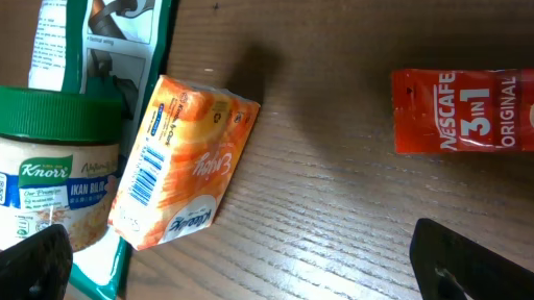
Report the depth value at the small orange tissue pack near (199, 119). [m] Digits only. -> 0.136
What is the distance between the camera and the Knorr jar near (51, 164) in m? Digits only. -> 0.165
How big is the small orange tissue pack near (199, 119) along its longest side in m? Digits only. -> 0.075
